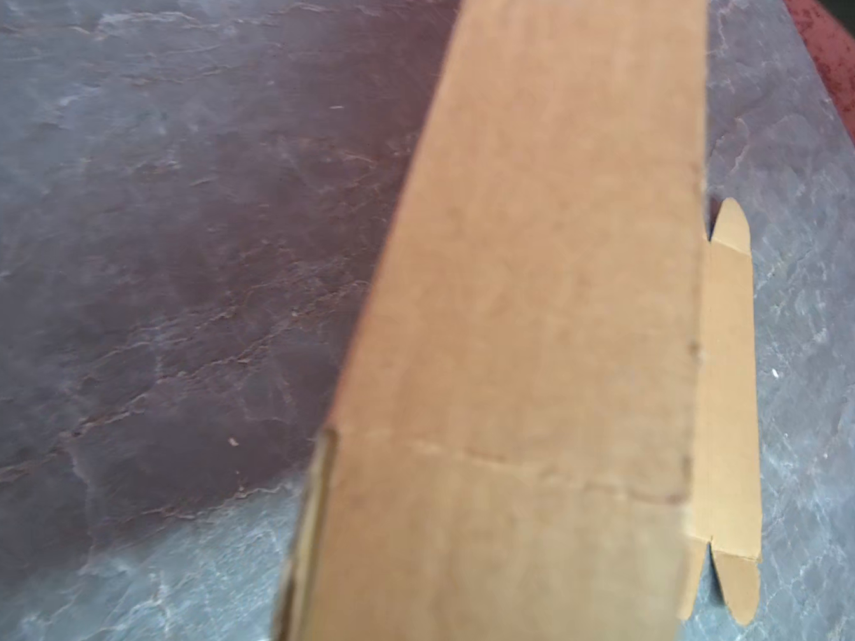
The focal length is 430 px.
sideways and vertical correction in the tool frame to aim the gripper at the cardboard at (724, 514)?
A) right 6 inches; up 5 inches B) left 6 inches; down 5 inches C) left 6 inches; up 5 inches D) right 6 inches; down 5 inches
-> D
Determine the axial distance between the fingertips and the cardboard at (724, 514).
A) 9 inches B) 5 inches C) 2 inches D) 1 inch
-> B
